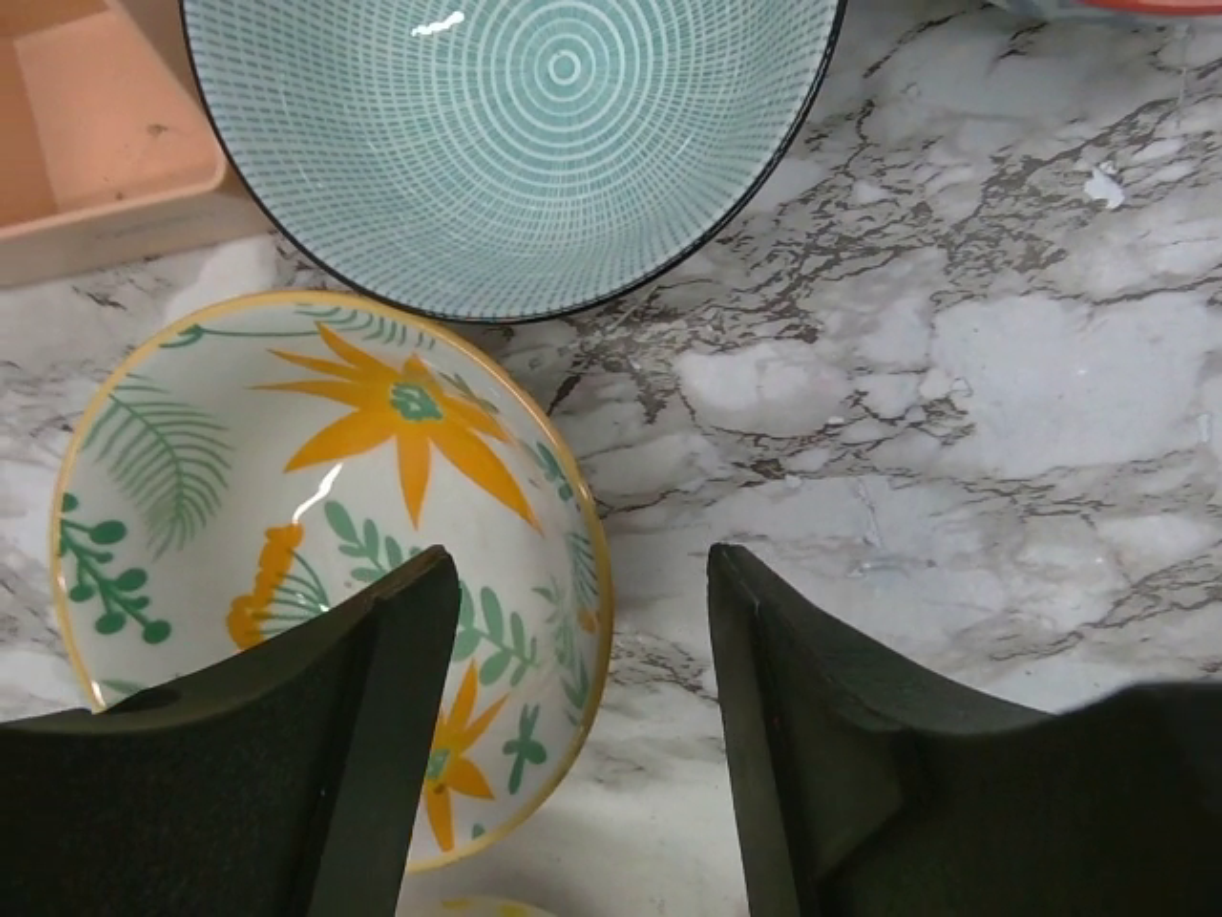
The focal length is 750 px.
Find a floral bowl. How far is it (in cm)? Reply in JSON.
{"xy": [291, 440], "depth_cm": 18.5}
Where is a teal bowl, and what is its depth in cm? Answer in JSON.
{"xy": [482, 161], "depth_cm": 16.2}
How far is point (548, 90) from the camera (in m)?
0.16
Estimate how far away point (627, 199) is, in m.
0.15
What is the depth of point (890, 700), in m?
0.07
